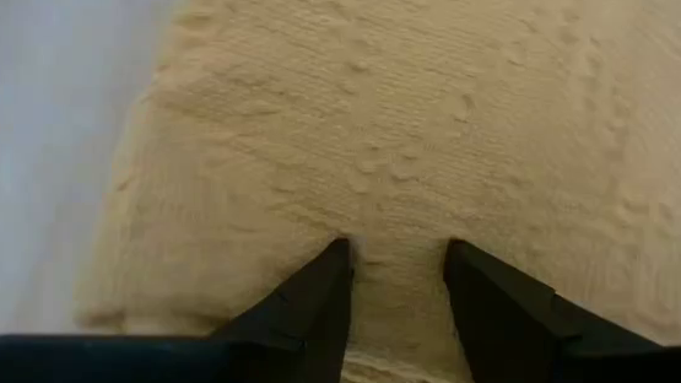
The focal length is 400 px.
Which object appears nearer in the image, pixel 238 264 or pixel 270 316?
pixel 270 316

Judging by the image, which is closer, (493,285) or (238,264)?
(493,285)

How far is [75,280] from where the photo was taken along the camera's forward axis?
4.47 inches

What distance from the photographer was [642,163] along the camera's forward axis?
110mm

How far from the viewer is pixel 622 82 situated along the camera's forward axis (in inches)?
4.41

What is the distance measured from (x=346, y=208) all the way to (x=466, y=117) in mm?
43

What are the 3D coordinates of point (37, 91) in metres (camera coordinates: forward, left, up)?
(0.122, 0.093, 0.031)

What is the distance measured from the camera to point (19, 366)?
3.7 cm

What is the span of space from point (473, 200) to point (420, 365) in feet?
0.15

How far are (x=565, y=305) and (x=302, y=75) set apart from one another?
0.09 metres

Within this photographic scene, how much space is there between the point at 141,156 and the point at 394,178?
0.07 m

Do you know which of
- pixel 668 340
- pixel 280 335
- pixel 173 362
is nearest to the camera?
pixel 173 362

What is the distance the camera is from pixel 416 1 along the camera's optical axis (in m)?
0.12

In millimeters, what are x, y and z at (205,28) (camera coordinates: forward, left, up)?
(116, 39, 47)

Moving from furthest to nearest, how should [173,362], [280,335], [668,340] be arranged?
[668,340]
[280,335]
[173,362]

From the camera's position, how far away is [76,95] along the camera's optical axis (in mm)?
122

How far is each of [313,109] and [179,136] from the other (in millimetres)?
38

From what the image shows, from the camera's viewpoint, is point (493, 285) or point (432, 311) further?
point (432, 311)

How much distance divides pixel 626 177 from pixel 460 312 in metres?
0.07

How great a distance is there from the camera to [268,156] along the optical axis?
113 millimetres

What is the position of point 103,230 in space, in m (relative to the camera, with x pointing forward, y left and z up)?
(0.113, 0.067, -0.011)

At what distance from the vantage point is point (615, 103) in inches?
4.39

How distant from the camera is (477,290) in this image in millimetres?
81
